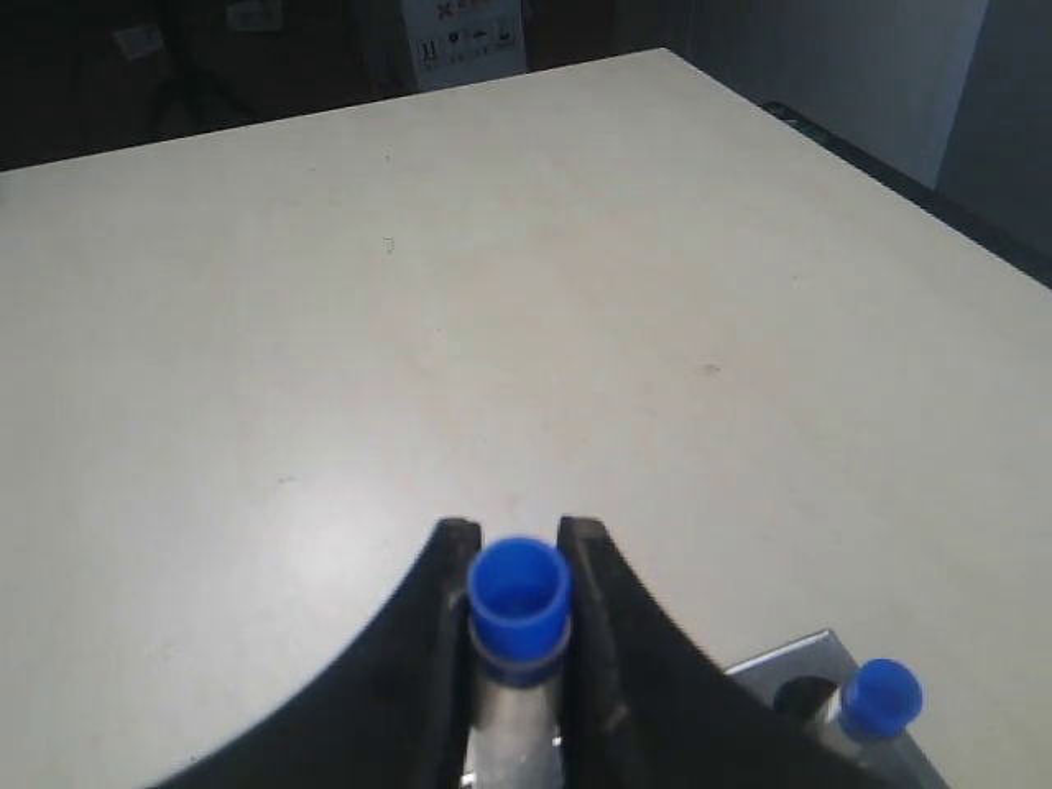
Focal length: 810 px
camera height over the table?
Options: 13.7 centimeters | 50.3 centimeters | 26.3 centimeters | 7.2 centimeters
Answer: 26.3 centimeters
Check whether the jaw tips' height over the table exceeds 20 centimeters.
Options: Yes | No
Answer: No
